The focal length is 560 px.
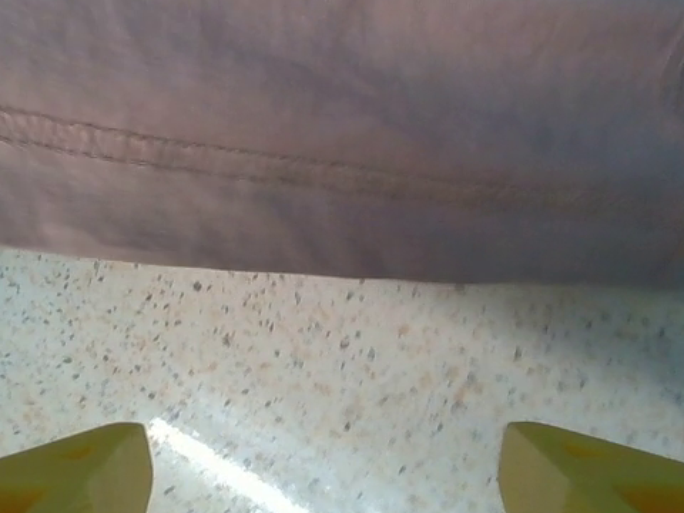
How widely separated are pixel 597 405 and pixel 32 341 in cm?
22.0

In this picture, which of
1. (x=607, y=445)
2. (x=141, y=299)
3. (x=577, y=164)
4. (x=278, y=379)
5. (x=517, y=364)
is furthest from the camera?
(x=141, y=299)

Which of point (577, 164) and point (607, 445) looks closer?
point (607, 445)

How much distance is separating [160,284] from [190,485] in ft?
0.249

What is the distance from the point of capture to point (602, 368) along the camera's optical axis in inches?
6.45

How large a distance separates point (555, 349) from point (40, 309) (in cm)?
20.5

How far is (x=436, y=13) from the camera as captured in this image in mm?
133

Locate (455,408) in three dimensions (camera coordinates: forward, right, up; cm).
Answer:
(17.6, 3.5, -4.7)

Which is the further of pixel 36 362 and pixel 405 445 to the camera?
pixel 36 362

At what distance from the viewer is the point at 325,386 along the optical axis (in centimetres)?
19.0

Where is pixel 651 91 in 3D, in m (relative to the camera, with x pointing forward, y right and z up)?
(0.146, 0.080, 0.043)

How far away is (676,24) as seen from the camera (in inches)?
5.68

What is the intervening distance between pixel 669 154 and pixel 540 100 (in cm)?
3.7

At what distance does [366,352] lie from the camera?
0.613ft

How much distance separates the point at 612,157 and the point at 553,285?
0.043m

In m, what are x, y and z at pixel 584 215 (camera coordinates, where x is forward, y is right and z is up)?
(0.148, 0.063, 0.011)

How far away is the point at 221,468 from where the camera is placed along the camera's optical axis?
7.88 inches

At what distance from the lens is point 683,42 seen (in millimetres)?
146

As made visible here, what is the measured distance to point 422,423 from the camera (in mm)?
179

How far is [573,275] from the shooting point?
159 millimetres

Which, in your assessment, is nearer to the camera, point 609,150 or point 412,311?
point 609,150

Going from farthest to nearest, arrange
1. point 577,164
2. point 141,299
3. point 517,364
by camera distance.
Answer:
point 141,299
point 517,364
point 577,164

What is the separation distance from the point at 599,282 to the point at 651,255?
15mm
